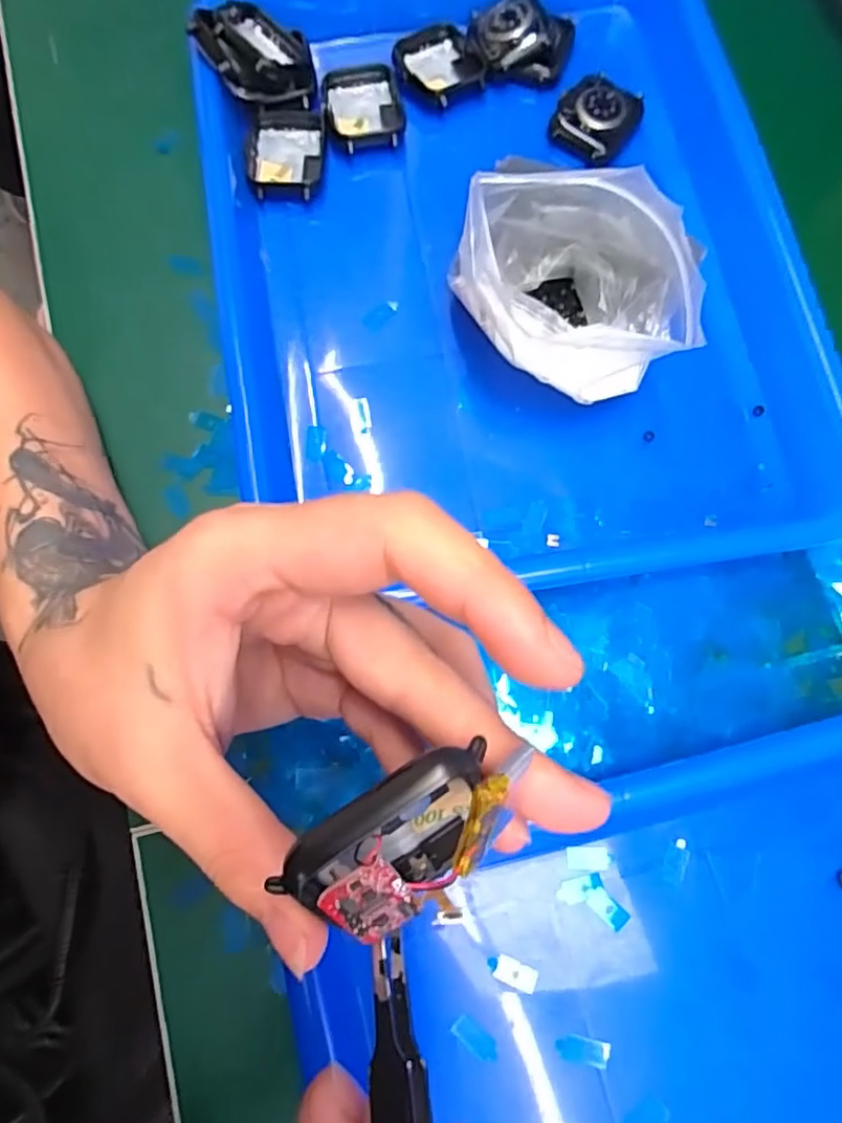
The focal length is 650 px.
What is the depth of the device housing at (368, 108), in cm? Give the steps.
Edges: (363, 66), (363, 149)
Actual span ≈ 4.1 cm
Apparent span = 149 - 66 = 83 px
Distance = focal length * actual span / apparent span = 650 * 4.1 / 83 = 32.1 cm
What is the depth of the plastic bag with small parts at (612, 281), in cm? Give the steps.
Edges: (449, 282), (705, 282)
Actual span ≈ 10.3 cm
Apparent span = 705 - 449 = 256 px
Distance = focal length * actual span / apparent span = 650 * 10.3 / 256 = 26.2 cm
